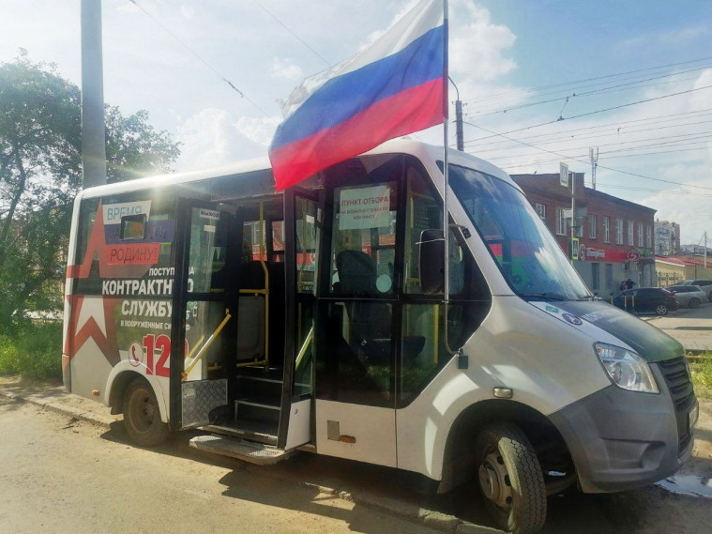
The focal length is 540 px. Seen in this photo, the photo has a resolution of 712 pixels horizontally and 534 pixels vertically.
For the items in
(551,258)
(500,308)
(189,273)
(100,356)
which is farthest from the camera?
(100,356)

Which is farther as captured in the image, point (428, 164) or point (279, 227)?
point (279, 227)

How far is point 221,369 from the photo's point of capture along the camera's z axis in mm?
6040

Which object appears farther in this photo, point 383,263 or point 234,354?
point 234,354

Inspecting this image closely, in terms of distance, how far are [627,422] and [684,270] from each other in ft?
234

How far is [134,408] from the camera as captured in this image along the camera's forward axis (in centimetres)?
663

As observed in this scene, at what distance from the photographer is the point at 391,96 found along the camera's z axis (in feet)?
14.8

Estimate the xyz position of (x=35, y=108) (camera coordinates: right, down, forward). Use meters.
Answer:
(-9.83, -4.86, 16.57)

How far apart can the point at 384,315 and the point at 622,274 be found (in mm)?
43938

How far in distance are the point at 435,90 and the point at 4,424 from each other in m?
7.58

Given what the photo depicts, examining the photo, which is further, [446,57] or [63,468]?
[63,468]

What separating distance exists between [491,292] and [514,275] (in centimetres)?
28

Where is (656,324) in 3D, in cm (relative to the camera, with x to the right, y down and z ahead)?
(1263, 241, 2274)

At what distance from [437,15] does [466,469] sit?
364 centimetres

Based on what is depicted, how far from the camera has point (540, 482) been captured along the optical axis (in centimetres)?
369

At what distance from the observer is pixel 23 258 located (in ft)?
45.0

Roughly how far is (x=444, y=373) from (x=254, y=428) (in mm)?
2426

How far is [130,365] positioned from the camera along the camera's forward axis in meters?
6.41

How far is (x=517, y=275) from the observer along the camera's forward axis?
163 inches

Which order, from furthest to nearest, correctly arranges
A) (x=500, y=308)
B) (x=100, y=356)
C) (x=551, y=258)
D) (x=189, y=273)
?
(x=100, y=356) > (x=189, y=273) > (x=551, y=258) > (x=500, y=308)

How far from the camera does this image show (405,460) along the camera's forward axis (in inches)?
169

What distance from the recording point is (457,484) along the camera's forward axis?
416 centimetres

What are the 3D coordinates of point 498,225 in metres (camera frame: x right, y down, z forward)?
(1.17, -0.34, 4.43)
